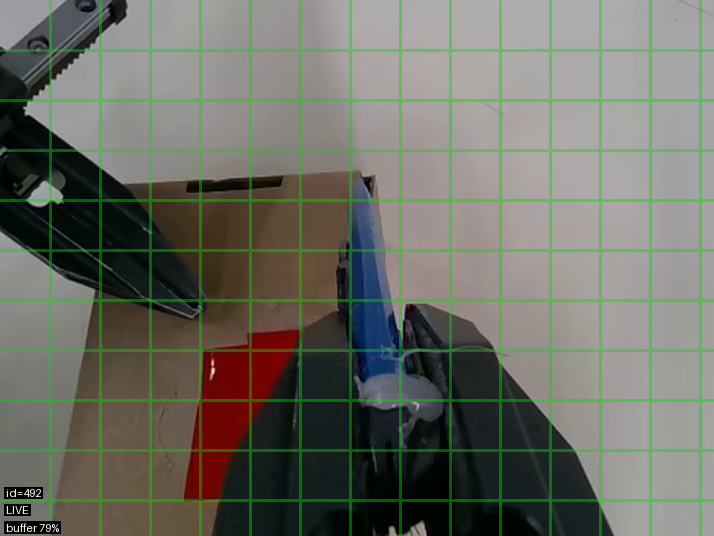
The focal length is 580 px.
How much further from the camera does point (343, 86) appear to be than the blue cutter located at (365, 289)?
193 millimeters farther.
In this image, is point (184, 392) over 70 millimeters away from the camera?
yes
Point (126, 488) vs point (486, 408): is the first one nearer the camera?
no
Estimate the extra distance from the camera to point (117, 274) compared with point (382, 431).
86 millimeters farther.
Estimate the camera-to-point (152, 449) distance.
It's 147 millimeters away.
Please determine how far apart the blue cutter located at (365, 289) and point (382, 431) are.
That's roughly 29 millimeters.
